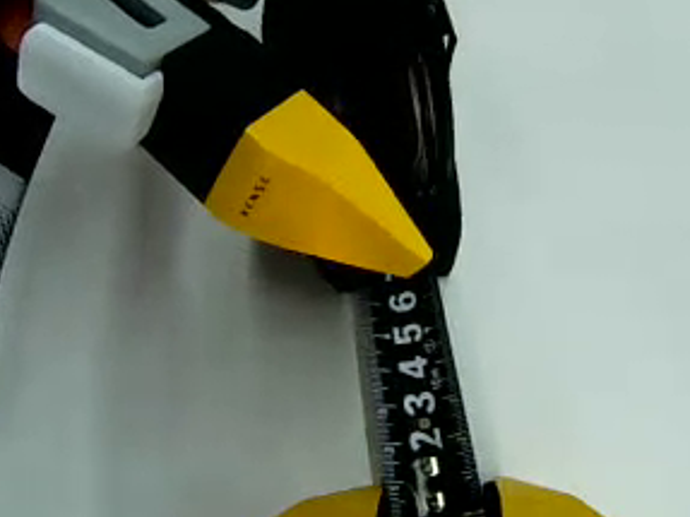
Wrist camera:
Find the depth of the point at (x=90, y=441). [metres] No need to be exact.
0.15
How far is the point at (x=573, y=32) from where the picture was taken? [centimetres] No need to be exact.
19
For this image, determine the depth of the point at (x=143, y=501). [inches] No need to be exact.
6
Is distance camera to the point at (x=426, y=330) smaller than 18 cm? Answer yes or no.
yes
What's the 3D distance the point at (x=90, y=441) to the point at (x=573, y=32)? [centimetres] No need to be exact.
25
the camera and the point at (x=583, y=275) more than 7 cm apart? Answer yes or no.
yes
